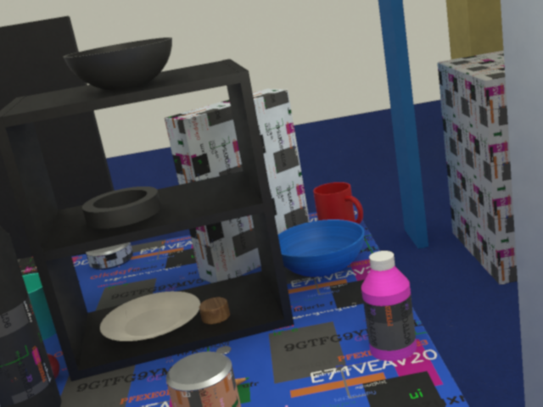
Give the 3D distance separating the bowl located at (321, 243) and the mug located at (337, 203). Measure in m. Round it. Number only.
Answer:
0.1
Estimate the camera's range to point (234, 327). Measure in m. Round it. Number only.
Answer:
1.0
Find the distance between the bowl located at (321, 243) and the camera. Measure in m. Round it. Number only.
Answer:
1.2
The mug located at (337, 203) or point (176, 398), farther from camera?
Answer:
mug located at (337, 203)
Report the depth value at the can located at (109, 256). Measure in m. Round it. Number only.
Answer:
1.3
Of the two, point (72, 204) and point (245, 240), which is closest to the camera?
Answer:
point (245, 240)
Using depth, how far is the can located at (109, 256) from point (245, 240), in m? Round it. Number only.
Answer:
0.3
